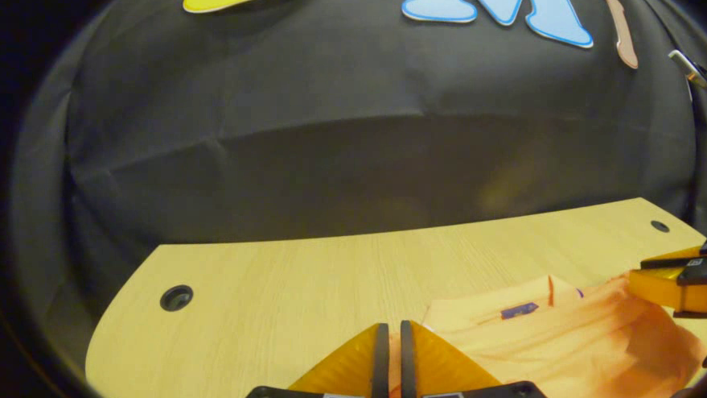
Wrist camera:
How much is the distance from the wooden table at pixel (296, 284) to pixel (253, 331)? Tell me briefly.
Just about 3.6 in.
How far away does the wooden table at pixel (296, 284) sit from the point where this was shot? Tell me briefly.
It's roughly 11.8 in from the lens.
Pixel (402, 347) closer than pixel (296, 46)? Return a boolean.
true
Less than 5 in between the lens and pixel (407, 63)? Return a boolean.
false
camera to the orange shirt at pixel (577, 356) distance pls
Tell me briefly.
About 4.4 in.
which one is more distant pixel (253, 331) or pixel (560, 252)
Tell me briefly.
Pixel (560, 252) is the farther one.
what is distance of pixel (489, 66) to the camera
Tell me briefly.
Roughly 11.3 in from the viewpoint.
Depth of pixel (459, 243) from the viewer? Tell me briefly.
About 13.3 in.
